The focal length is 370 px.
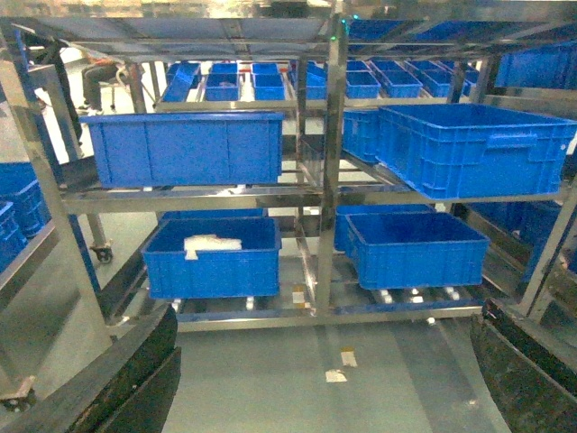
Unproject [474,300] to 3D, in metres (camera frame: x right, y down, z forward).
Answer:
(0.576, 0.245, 1.185)

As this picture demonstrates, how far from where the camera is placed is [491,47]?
3.685 feet

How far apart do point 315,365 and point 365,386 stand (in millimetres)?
182

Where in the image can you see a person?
[99,76]

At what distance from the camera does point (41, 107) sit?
0.79 meters

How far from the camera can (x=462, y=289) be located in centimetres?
132.3

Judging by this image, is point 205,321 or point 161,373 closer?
point 161,373

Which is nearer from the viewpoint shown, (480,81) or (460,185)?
(460,185)

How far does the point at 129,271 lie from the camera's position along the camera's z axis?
130.2cm

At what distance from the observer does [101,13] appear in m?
0.69

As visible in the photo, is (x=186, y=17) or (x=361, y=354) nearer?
(x=186, y=17)

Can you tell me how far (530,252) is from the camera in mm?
1280

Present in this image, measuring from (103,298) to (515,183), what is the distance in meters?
1.13

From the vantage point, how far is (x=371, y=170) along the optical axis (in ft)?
4.02

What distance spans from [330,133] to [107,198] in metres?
0.55

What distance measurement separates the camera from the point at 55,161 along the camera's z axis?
2.759ft

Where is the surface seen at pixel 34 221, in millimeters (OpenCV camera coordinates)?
(-906, -15, 1251)

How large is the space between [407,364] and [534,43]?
1084 mm
